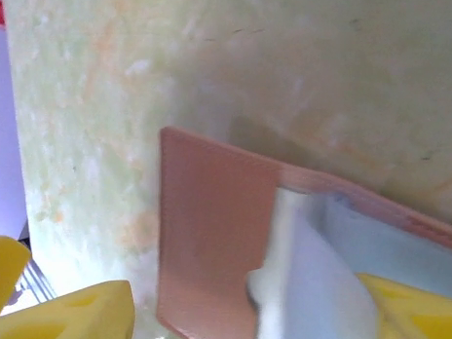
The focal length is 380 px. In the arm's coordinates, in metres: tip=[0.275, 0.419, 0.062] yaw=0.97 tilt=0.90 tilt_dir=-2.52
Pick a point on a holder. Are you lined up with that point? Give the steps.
Holder: at (207, 234)
Where the gripper would land if it went straight down: (316, 255)
Gap right in the picture ≈ -0.053 m
Gap up in the picture ≈ -0.009 m, ignoring height (the point only appears above the landing spot because of the viewpoint)
Picture right, in the arm's axes = (cos(yaw), sin(yaw)) = (cos(0.97), sin(0.97)) = (0.565, 0.825)
Picture up, in the arm's axes = (-sin(yaw), cos(yaw)) = (-0.825, 0.565)
Move = gap right × picture right + gap up × picture up = -0.053 × (0.565, 0.825) + (-0.009) × (-0.825, 0.565) = (-0.023, -0.049) m
Target = tip + move = (0.275, 0.419) + (-0.023, -0.049) = (0.252, 0.370) m
Distance to move = √((-0.023)² + (-0.049)²) = 0.054 m
Lined up (within 0.02 m)? 0.054 ≥ 0.02, so no
